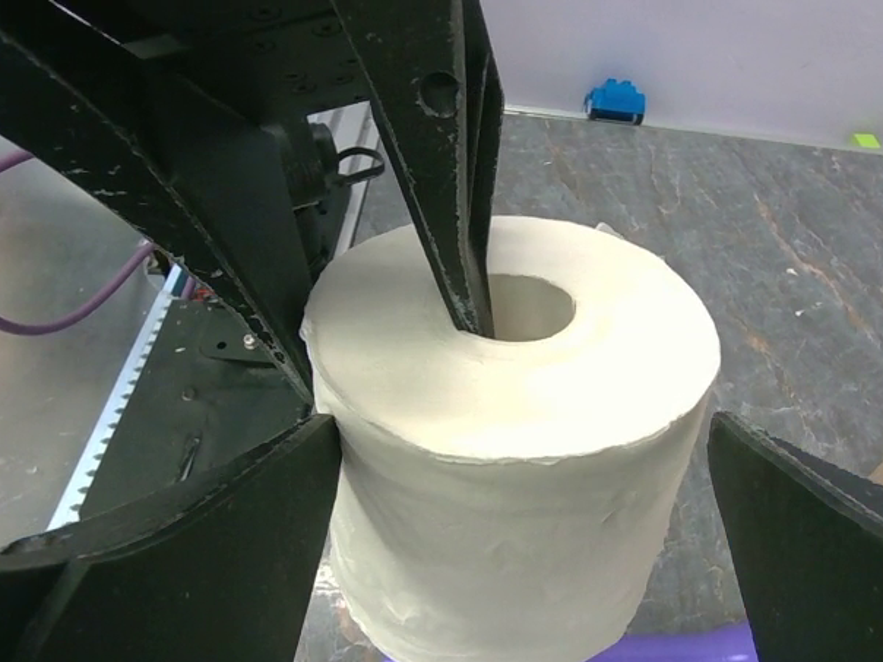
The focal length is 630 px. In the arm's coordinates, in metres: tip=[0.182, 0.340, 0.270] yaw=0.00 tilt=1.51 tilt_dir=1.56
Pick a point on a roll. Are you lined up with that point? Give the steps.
Roll: pixel (518, 434)
Where the gripper would land if it went straight down: (525, 425)
Gap right in the picture ~ -0.003 m
Gap up in the picture ~ -0.010 m
Picture right, in the arm's axes = (cos(yaw), sin(yaw)) = (cos(0.00), sin(0.00)) = (1.000, 0.000)
Picture up, in the arm's axes = (-sin(yaw), cos(yaw)) = (0.000, 1.000)
Move = gap right * picture right + gap up * picture up = -0.003 * (1.000, 0.000) + (-0.010) * (0.000, 1.000) = (-0.003, -0.010) m
New position = tip + move = (0.182, 0.340) + (-0.003, -0.010) = (0.179, 0.330) m
Distance to move = sqrt((-0.003)**2 + (-0.010)**2) = 0.010 m
Lined up (within 0.02 m)? 0.010 < 0.02, so yes
